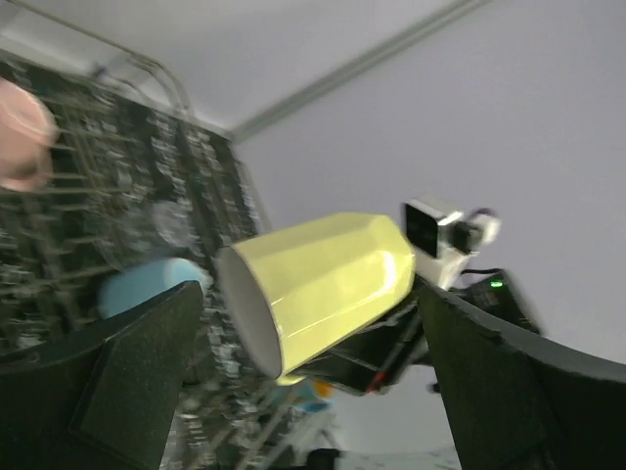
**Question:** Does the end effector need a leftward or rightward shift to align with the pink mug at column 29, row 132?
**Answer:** left

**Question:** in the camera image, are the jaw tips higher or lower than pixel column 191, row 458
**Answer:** higher

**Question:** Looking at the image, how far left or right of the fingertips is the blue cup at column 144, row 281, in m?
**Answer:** 0.202 to the left

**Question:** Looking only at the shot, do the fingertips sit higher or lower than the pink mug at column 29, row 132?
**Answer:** lower

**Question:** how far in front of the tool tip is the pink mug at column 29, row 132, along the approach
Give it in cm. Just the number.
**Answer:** 20.8

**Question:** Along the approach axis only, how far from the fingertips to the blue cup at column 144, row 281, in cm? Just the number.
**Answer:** 17.2

